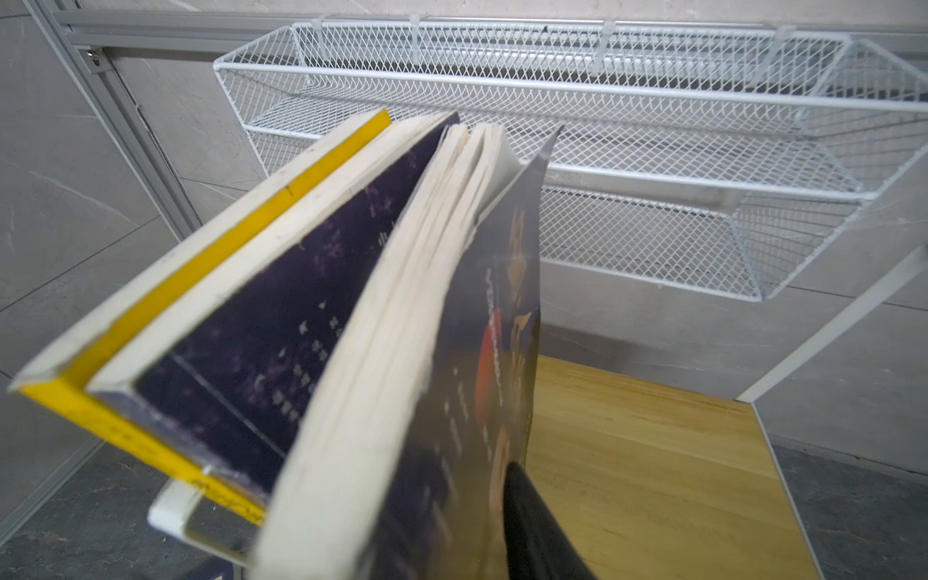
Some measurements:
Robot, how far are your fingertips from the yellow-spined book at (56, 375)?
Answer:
~0.085 metres
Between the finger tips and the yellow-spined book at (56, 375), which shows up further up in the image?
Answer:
the yellow-spined book at (56, 375)
